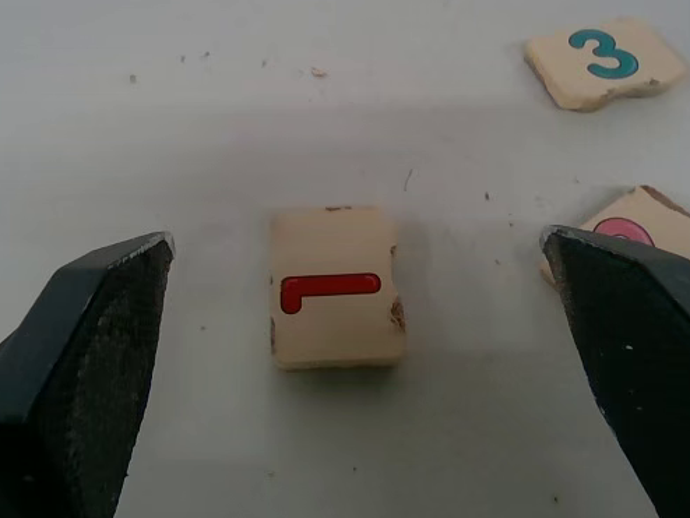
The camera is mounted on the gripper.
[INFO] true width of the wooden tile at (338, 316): 0.025m
